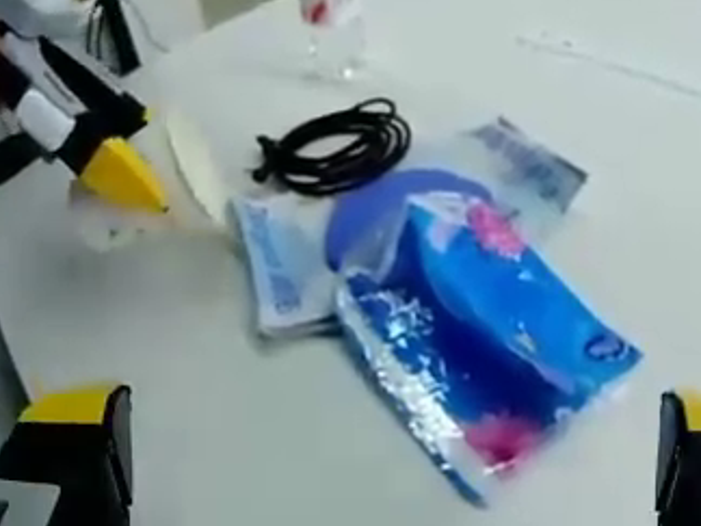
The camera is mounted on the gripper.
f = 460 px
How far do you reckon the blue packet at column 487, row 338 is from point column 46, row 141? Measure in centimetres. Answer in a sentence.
In the real scene, the blue packet at column 487, row 338 and point column 46, row 141 are separated by 23.3 centimetres, point to point.
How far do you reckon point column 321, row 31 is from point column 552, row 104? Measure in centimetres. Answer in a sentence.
In the real scene, point column 321, row 31 and point column 552, row 104 are separated by 23.0 centimetres, point to point.
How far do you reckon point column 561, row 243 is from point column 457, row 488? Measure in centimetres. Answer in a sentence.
In the real scene, point column 561, row 243 and point column 457, row 488 are separated by 16.0 centimetres, point to point.
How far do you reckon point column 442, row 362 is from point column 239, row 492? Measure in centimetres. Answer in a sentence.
In the real scene, point column 442, row 362 and point column 239, row 492 are separated by 11.6 centimetres, point to point.
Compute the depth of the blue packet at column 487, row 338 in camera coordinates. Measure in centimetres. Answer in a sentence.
Seen from the camera, the blue packet at column 487, row 338 lies at a depth of 19.1 centimetres.
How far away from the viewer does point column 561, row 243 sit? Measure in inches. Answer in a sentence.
The distance between the lens and point column 561, row 243 is 10.2 inches.
